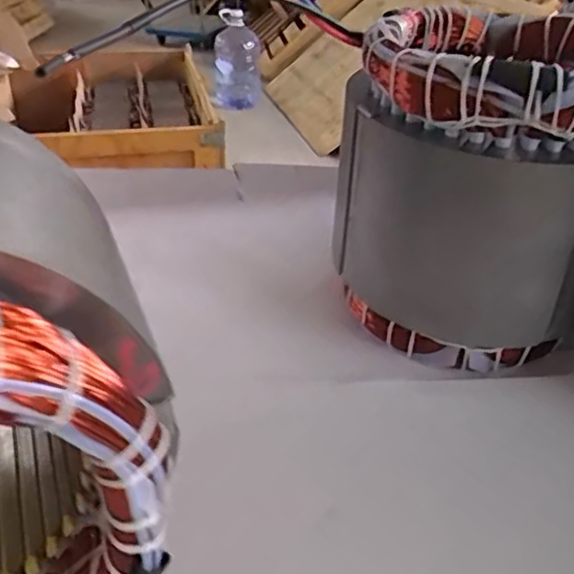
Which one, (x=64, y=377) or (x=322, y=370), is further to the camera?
(x=322, y=370)

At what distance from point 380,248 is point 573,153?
0.10m

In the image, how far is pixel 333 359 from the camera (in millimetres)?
346

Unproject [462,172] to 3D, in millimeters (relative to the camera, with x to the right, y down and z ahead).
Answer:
(76, -50, 267)

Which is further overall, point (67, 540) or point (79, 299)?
point (67, 540)

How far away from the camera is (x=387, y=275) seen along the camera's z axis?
319 millimetres

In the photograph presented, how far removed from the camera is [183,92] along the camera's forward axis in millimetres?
2142

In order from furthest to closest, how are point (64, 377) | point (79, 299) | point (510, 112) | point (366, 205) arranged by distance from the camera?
point (366, 205)
point (510, 112)
point (79, 299)
point (64, 377)

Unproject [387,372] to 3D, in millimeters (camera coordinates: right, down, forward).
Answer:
(55, 46, 342)

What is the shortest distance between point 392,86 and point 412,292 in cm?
10.1

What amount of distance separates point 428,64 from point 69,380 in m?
0.20

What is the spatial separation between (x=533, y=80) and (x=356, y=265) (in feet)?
0.43

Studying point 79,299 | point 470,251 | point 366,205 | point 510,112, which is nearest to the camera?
point 79,299

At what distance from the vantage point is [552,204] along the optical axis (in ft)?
0.84

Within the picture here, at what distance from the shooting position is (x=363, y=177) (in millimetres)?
313

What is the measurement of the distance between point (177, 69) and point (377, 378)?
2.11 metres

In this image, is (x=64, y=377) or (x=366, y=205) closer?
(x=64, y=377)

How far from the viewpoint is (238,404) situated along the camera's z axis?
328mm

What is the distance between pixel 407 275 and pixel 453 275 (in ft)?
0.08

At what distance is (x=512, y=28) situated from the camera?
346mm

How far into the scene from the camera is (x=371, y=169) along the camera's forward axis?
306 millimetres

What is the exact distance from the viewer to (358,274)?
338 mm

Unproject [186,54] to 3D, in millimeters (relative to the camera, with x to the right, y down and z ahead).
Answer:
(-366, -847, 2268)
